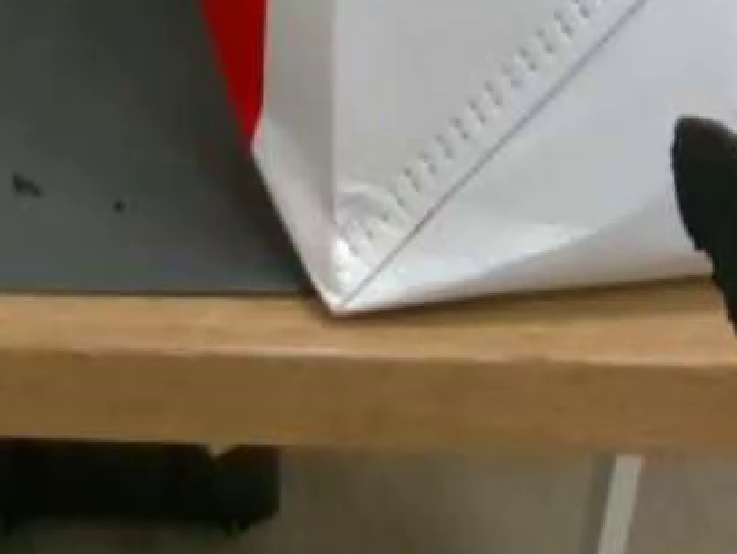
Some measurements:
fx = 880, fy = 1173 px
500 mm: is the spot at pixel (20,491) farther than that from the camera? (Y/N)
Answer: Y
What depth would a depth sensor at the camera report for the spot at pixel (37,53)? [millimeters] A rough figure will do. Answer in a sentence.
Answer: Seen from the camera, the spot at pixel (37,53) lies at a depth of 372 mm.
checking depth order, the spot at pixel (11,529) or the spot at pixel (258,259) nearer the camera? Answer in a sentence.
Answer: Between the spot at pixel (258,259) and the spot at pixel (11,529), the nearer to the camera turns out to be the spot at pixel (258,259).
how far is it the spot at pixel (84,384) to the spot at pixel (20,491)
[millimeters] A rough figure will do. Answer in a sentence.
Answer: The direct distance between the spot at pixel (84,384) and the spot at pixel (20,491) works out to 1089 mm.
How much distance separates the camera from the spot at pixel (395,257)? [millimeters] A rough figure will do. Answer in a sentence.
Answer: The z-distance from the camera to the spot at pixel (395,257) is 245 mm.
